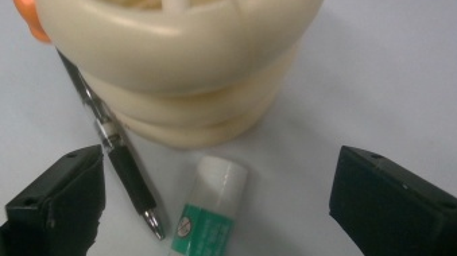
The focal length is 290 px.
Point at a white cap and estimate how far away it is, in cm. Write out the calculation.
Position in the image: (221, 175)
Endpoints: (210, 210), (226, 160)
Apparent span = √((226 - 210)² + (210 - 160)²) = 52 px
Actual span ≈ 2.5 cm
Distance from the camera = focal length · actual span / apparent span = 290 · 2.5 / 52 = 13.9 cm
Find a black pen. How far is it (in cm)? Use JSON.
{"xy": [113, 143], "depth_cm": 16.1}
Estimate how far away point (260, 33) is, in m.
0.079
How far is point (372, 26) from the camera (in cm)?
18.0
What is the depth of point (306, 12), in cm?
8.4
